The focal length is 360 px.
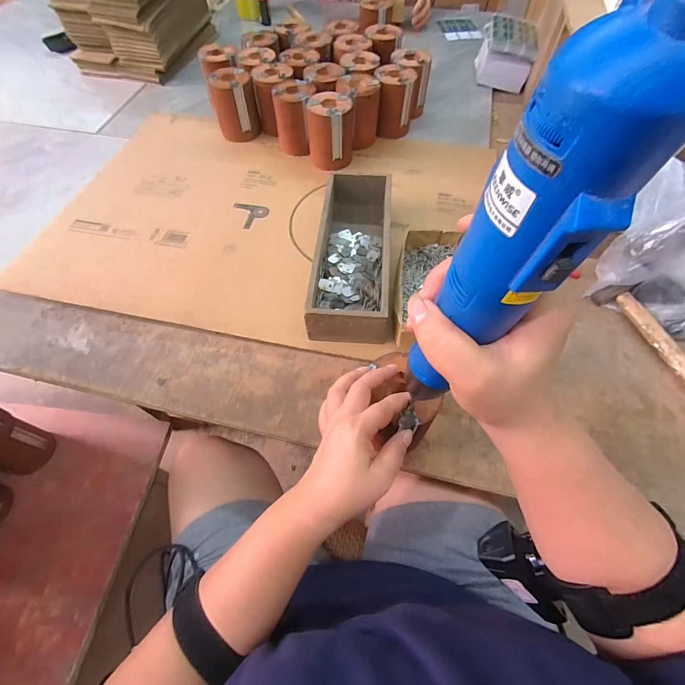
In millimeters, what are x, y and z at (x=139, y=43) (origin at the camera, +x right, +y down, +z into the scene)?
(-436, -641, 770)

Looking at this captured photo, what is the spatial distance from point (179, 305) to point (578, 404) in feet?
1.763

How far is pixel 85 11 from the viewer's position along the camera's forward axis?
2.405ft

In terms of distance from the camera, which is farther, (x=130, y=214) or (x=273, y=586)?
(x=130, y=214)

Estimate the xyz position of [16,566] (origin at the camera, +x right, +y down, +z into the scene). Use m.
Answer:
(-0.496, 0.340, 0.550)

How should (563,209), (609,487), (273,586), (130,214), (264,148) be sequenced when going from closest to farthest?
(563,209), (609,487), (273,586), (130,214), (264,148)

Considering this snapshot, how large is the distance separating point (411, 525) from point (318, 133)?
62.1cm

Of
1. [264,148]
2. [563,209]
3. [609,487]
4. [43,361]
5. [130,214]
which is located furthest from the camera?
[264,148]

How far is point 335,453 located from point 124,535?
508mm

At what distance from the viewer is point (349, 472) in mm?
272

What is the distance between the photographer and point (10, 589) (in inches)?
21.14

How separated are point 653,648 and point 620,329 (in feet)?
1.326

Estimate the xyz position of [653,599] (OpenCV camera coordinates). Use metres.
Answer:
(0.172, 0.143, 0.201)

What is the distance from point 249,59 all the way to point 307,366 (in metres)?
0.637

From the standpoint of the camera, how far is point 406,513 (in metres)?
0.447

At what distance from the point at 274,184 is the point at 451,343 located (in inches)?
23.25

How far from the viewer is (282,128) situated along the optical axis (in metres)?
0.664

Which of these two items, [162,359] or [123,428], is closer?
[162,359]

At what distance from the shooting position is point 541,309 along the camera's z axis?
168 millimetres

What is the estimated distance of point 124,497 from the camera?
611mm

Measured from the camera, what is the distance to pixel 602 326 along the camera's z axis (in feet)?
1.633

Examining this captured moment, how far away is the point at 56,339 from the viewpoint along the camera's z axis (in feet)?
1.638

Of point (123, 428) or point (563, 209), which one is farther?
point (123, 428)
